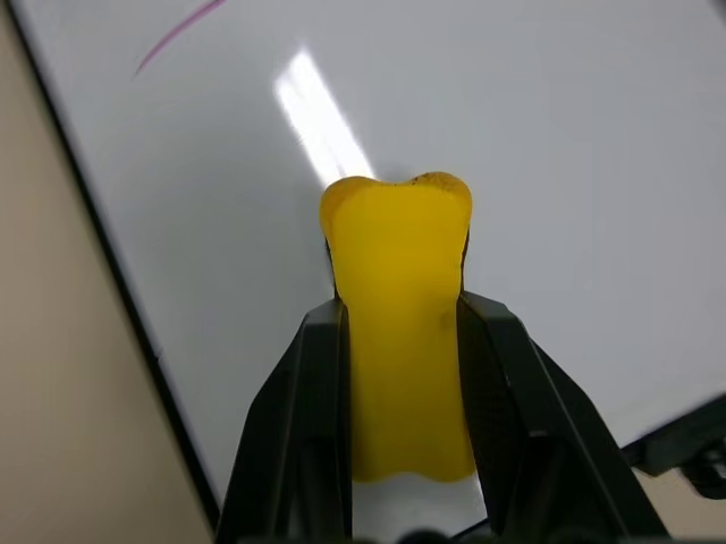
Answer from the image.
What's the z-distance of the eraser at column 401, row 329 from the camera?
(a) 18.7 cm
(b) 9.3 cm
b
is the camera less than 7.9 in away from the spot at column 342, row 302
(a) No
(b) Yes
b
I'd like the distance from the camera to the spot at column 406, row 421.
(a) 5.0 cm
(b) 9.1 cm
b
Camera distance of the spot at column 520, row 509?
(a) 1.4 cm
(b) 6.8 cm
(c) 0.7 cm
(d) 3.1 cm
b
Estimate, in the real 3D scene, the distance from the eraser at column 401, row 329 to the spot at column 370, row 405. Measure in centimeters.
1.7 cm.
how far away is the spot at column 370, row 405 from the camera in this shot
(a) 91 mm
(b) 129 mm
a
